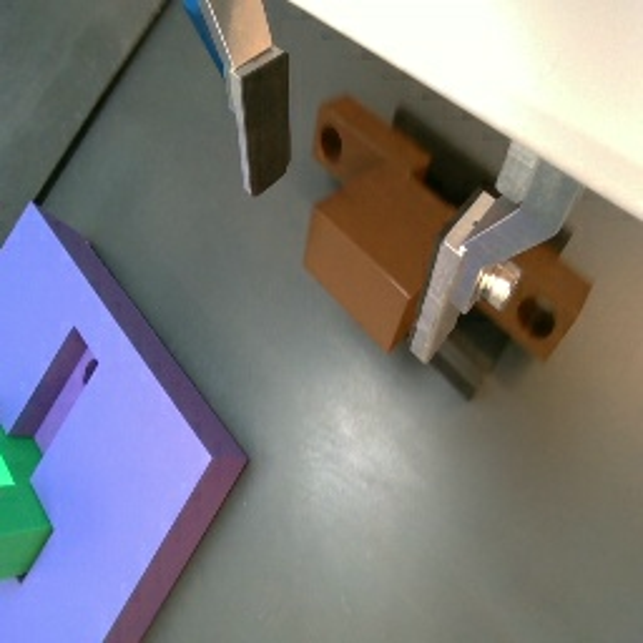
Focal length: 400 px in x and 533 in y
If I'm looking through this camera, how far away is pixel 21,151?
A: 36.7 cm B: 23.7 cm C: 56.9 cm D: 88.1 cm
A: 36.7 cm
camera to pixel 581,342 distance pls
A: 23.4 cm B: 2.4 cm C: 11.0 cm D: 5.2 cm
A: 23.4 cm
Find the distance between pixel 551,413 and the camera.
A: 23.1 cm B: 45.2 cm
A: 23.1 cm
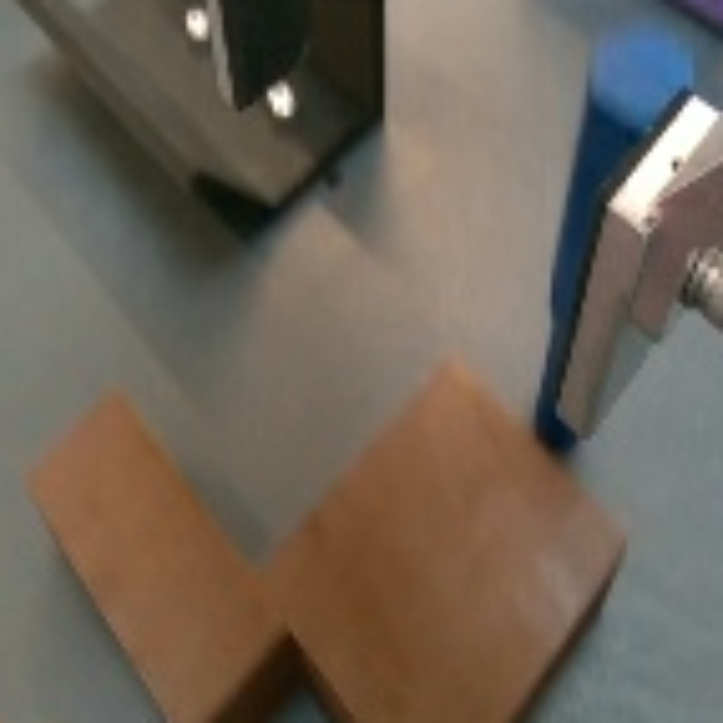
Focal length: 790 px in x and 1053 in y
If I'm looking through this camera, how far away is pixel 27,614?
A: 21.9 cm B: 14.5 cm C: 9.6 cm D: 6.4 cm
A: 21.9 cm
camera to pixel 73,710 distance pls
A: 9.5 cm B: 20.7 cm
B: 20.7 cm
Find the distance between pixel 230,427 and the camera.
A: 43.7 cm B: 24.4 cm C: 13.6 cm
B: 24.4 cm
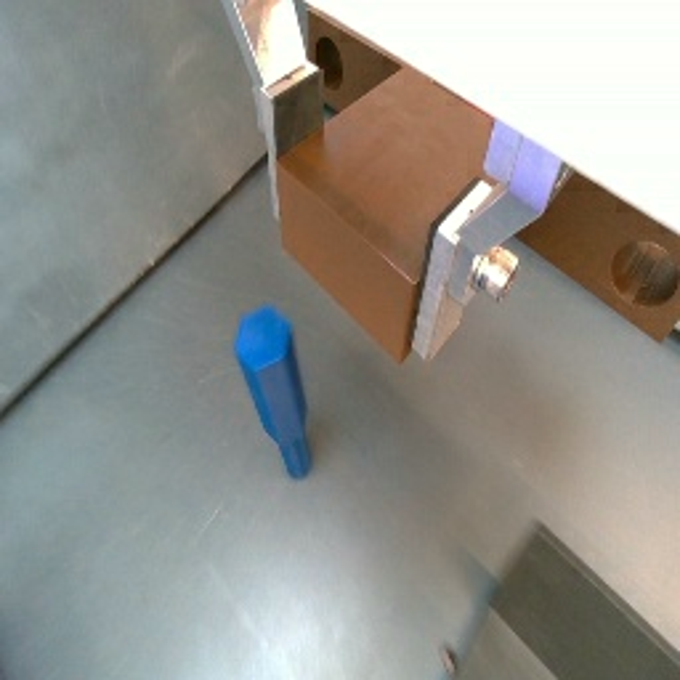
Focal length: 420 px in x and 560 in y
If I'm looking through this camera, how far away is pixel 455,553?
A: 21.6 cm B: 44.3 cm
A: 21.6 cm
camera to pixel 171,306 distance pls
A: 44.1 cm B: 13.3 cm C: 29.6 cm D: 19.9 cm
C: 29.6 cm
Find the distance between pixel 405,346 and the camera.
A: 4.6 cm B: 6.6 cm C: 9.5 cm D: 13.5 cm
D: 13.5 cm
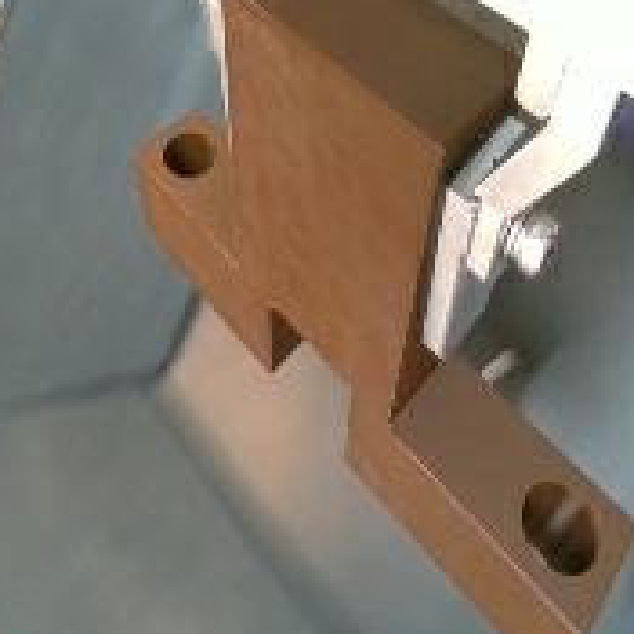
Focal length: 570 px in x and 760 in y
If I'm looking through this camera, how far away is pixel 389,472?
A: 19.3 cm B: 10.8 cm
A: 19.3 cm
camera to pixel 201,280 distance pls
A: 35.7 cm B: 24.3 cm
B: 24.3 cm
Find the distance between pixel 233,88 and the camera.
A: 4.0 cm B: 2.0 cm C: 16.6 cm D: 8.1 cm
C: 16.6 cm
